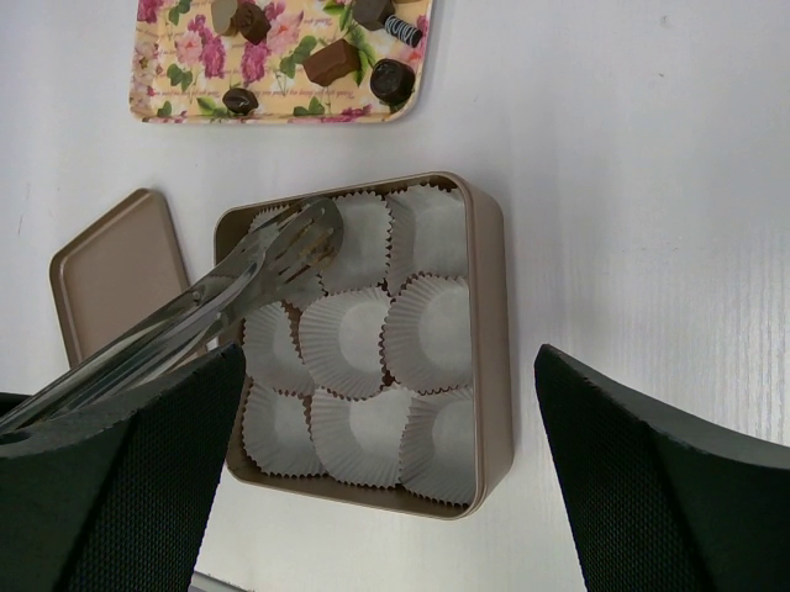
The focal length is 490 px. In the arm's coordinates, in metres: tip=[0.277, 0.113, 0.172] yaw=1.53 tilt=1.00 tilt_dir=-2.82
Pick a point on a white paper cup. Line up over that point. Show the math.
White paper cup: pixel (428, 326)
Spot straight below the gripper: (519, 333)
Gap right in the image ~ -0.057 m
Gap up in the image ~ 0.004 m
Image right, in the arm's axes = (cos(yaw), sin(yaw)) = (cos(1.53), sin(1.53)) = (0.041, 0.999)
Image up, in the arm's axes = (-sin(yaw), cos(yaw)) = (-0.999, 0.041)
Move = gap right * image right + gap up * image up = -0.057 * (0.041, 0.999) + 0.004 * (-0.999, 0.041) = (-0.006, -0.057) m
New position = tip + move = (0.277, 0.113) + (-0.006, -0.057) = (0.271, 0.056) m
Distance to move = sqrt((-0.006)**2 + (-0.057)**2) = 0.057 m
Already lined up (within 0.02 m)? 0.057 >= 0.02, so no
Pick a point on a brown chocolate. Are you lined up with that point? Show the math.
Brown chocolate: pixel (336, 61)
Spot straight below the gripper: (519, 333)
Gap right in the image ~ -0.115 m
Gap up in the image ~ 0.180 m
Image right, in the arm's axes = (cos(yaw), sin(yaw)) = (cos(1.53), sin(1.53)) = (0.041, 0.999)
Image up, in the arm's axes = (-sin(yaw), cos(yaw)) = (-0.999, 0.041)
Move = gap right * image right + gap up * image up = -0.115 * (0.041, 0.999) + 0.180 * (-0.999, 0.041) = (-0.185, -0.108) m
New position = tip + move = (0.277, 0.113) + (-0.185, -0.108) = (0.092, 0.005) m
Distance to move = sqrt((-0.185)**2 + (-0.108)**2) = 0.214 m
Lined up (within 0.02 m)? 0.214 >= 0.02, so no
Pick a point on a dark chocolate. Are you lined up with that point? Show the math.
Dark chocolate: pixel (393, 79)
Spot straight below the gripper: (519, 333)
Gap right in the image ~ -0.074 m
Gap up in the image ~ 0.160 m
Image right, in the arm's axes = (cos(yaw), sin(yaw)) = (cos(1.53), sin(1.53)) = (0.041, 0.999)
Image up, in the arm's axes = (-sin(yaw), cos(yaw)) = (-0.999, 0.041)
Move = gap right * image right + gap up * image up = -0.074 * (0.041, 0.999) + 0.160 * (-0.999, 0.041) = (-0.163, -0.067) m
New position = tip + move = (0.277, 0.113) + (-0.163, -0.067) = (0.114, 0.046) m
Distance to move = sqrt((-0.163)**2 + (-0.067)**2) = 0.176 m
Lined up (within 0.02 m)? 0.176 >= 0.02, so no
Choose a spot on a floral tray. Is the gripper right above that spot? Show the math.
Floral tray: pixel (185, 67)
Spot straight below the gripper: (519, 333)
Gap right in the image ~ -0.284 m
Gap up in the image ~ 0.224 m
Image right, in the arm's axes = (cos(yaw), sin(yaw)) = (cos(1.53), sin(1.53)) = (0.041, 0.999)
Image up, in the arm's axes = (-sin(yaw), cos(yaw)) = (-0.999, 0.041)
Move = gap right * image right + gap up * image up = -0.284 * (0.041, 0.999) + 0.224 * (-0.999, 0.041) = (-0.235, -0.275) m
New position = tip + move = (0.277, 0.113) + (-0.235, -0.275) = (0.042, -0.162) m
Distance to move = sqrt((-0.235)**2 + (-0.275)**2) = 0.362 m
Lined up (within 0.02 m)? 0.362 >= 0.02, so no
